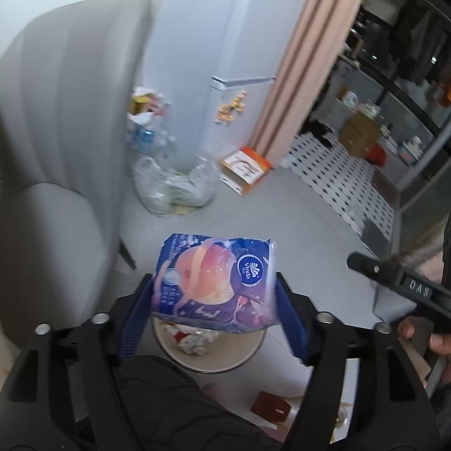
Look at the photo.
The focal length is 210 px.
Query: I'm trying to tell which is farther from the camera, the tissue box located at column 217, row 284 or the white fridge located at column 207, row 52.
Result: The white fridge
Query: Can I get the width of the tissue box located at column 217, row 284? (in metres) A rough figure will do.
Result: 0.07 metres
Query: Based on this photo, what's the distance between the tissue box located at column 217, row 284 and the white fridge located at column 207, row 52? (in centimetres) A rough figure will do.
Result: 82 centimetres
